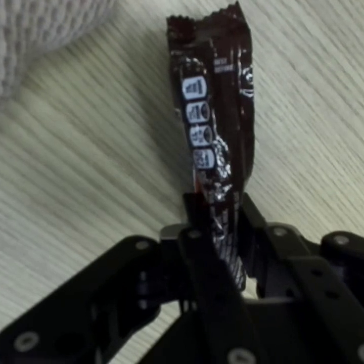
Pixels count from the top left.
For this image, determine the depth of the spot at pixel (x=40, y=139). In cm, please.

15.1

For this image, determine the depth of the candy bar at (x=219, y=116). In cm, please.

13.0

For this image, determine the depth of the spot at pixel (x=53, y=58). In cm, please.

14.2

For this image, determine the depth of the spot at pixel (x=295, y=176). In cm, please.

19.2

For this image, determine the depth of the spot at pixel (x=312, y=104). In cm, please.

18.1

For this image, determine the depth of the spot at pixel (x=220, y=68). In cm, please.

12.5

